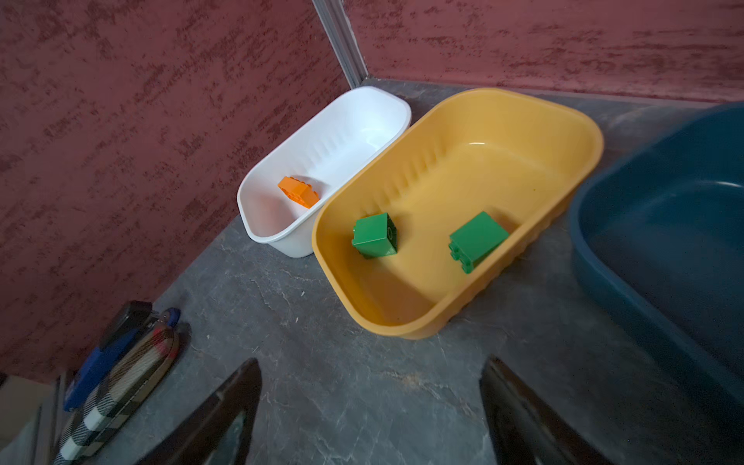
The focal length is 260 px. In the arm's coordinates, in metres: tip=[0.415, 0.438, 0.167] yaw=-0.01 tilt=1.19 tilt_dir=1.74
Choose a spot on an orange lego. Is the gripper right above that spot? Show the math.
Orange lego: at (295, 189)
Where the gripper would land: (443, 416)
Gap right in the image ≈ -0.152 m
Gap up in the image ≈ 0.254 m
Image right, in the arm's axes = (cos(yaw), sin(yaw)) = (cos(-0.01), sin(-0.01)) = (1.000, -0.010)
Image up, in the arm's axes = (-sin(yaw), cos(yaw)) = (0.010, 1.000)
Move = gap right * image right + gap up * image up = -0.152 * (1.000, -0.010) + 0.254 * (0.010, 1.000) = (-0.149, 0.256) m
New position = tip + move = (0.415, 0.438) + (-0.149, 0.256) = (0.266, 0.694) m
Distance to move = sqrt((-0.149)^2 + 0.256^2) = 0.296 m
Lined up (within 0.02 m)? 0.296 >= 0.02, so no
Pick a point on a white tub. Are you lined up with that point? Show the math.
White tub: at (331, 147)
Where the gripper would land: (443, 416)
Gap right in the image ≈ -0.109 m
Gap up in the image ≈ 0.344 m
Image right, in the arm's axes = (cos(yaw), sin(yaw)) = (cos(-0.01), sin(-0.01)) = (1.000, -0.010)
Image up, in the arm's axes = (-sin(yaw), cos(yaw)) = (0.010, 1.000)
Move = gap right * image right + gap up * image up = -0.109 * (1.000, -0.010) + 0.344 * (0.010, 1.000) = (-0.106, 0.345) m
New position = tip + move = (0.415, 0.438) + (-0.106, 0.345) = (0.309, 0.783) m
Distance to move = sqrt((-0.106)^2 + 0.345^2) = 0.361 m
Lined up (within 0.02 m)? 0.361 >= 0.02, so no
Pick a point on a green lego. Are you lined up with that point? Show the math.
Green lego: at (376, 233)
Where the gripper would land: (443, 416)
Gap right in the image ≈ -0.033 m
Gap up in the image ≈ 0.146 m
Image right, in the arm's axes = (cos(yaw), sin(yaw)) = (cos(-0.01), sin(-0.01)) = (1.000, -0.010)
Image up, in the arm's axes = (-sin(yaw), cos(yaw)) = (0.010, 1.000)
Move = gap right * image right + gap up * image up = -0.033 * (1.000, -0.010) + 0.146 * (0.010, 1.000) = (-0.032, 0.146) m
New position = tip + move = (0.415, 0.438) + (-0.032, 0.146) = (0.383, 0.584) m
Distance to move = sqrt((-0.032)^2 + 0.146^2) = 0.149 m
Lined up (within 0.02 m)? 0.149 >= 0.02, so no
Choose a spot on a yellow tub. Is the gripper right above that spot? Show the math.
Yellow tub: at (500, 154)
Where the gripper would land: (443, 416)
Gap right in the image ≈ 0.112 m
Gap up in the image ≈ 0.226 m
Image right, in the arm's axes = (cos(yaw), sin(yaw)) = (cos(-0.01), sin(-0.01)) = (1.000, -0.010)
Image up, in the arm's axes = (-sin(yaw), cos(yaw)) = (0.010, 1.000)
Move = gap right * image right + gap up * image up = 0.112 * (1.000, -0.010) + 0.226 * (0.010, 1.000) = (0.114, 0.225) m
New position = tip + move = (0.415, 0.438) + (0.114, 0.225) = (0.529, 0.663) m
Distance to move = sqrt(0.114^2 + 0.225^2) = 0.252 m
Lined up (within 0.02 m)? 0.252 >= 0.02, so no
